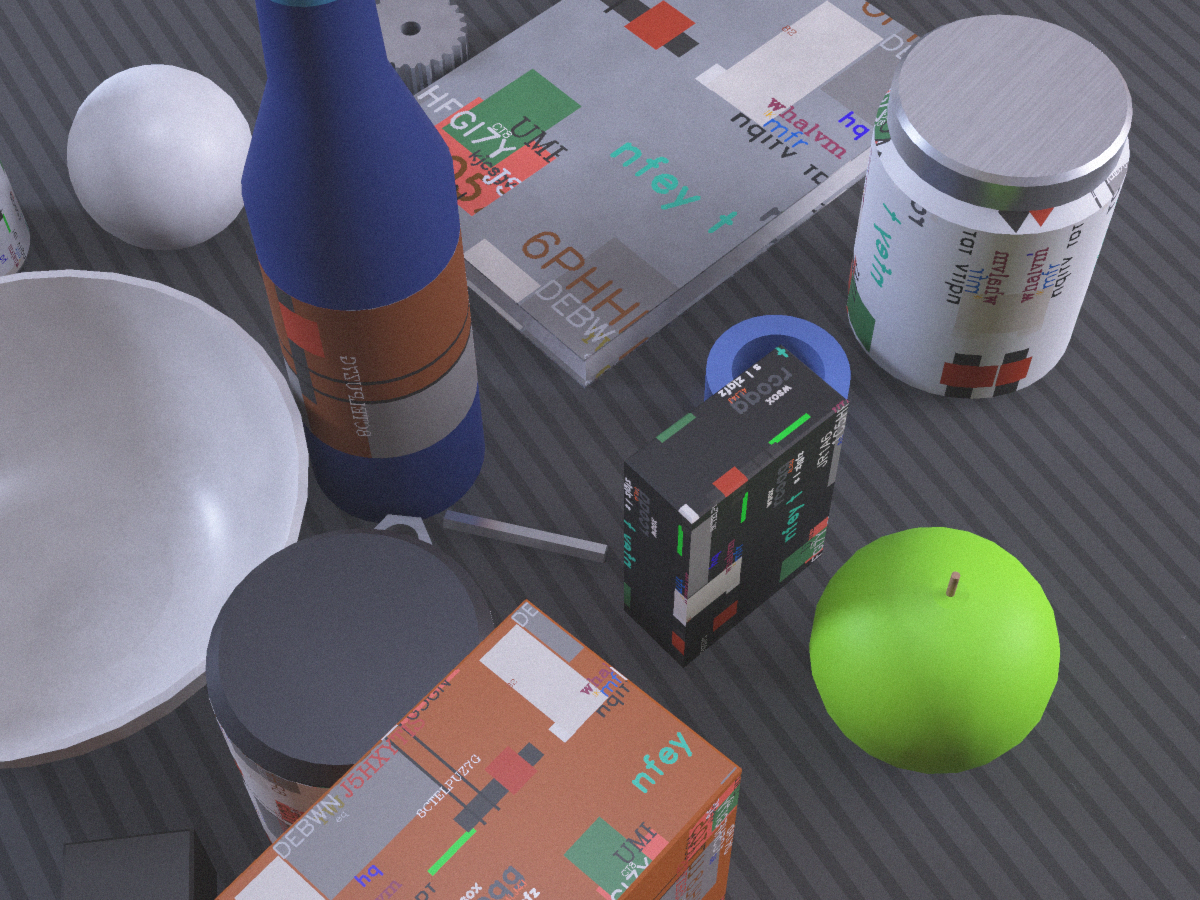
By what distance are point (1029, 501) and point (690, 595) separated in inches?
5.54

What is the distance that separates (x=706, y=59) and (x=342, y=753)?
36.4 cm

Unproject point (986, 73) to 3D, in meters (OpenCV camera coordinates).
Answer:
(0.121, -0.118, 0.561)

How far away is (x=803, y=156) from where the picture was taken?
0.672 meters

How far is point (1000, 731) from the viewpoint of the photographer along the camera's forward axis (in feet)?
1.670

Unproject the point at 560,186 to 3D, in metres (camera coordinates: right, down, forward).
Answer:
(-0.015, -0.098, 0.665)

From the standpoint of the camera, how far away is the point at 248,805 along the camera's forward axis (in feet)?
1.794

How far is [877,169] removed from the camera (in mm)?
573

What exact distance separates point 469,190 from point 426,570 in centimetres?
23.7

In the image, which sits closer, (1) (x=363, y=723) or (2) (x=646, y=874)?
(2) (x=646, y=874)

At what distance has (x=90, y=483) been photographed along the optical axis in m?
0.608

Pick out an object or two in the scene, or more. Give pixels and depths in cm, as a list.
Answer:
- ball (159, 157): 62.0 cm

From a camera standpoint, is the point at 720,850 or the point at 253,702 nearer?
the point at 720,850

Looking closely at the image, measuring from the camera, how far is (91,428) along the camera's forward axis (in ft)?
2.003

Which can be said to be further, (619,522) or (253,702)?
(619,522)

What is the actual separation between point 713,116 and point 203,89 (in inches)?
7.50

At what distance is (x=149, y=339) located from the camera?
0.598 metres

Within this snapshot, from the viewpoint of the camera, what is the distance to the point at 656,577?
54.3 centimetres
